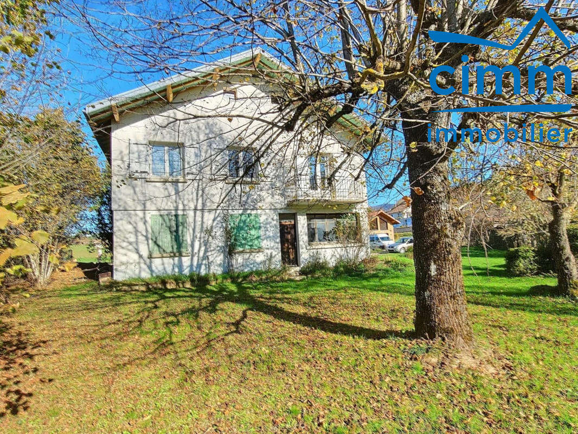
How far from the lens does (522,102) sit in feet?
12.1

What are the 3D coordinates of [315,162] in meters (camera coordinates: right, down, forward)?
(0.54, -1.10, 5.52)

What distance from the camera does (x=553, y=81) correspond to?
12.4 feet

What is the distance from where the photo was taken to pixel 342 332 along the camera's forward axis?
5.11m

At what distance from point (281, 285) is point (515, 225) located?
1162 cm

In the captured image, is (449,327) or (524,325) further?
(524,325)

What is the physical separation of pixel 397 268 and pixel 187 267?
29.8ft

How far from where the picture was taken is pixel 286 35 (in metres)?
3.71

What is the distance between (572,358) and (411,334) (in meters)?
2.09

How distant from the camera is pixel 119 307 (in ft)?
22.6

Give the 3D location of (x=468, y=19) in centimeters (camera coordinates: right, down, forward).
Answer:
(233, -255, 355)

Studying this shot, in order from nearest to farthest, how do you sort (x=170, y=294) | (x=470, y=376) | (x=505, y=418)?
1. (x=505, y=418)
2. (x=470, y=376)
3. (x=170, y=294)

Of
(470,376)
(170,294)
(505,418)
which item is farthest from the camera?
(170,294)

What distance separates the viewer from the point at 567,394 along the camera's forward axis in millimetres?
3098

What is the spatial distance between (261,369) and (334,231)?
10.2 metres

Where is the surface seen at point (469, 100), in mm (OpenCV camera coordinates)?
(2544, -1641, 3865)

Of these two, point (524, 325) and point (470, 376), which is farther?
point (524, 325)

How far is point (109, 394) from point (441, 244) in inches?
191

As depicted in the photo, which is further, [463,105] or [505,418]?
[463,105]

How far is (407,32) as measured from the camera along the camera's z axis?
421cm

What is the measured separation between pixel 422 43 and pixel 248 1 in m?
2.42

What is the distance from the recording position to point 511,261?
10.8m

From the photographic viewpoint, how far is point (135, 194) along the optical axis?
33.9 ft
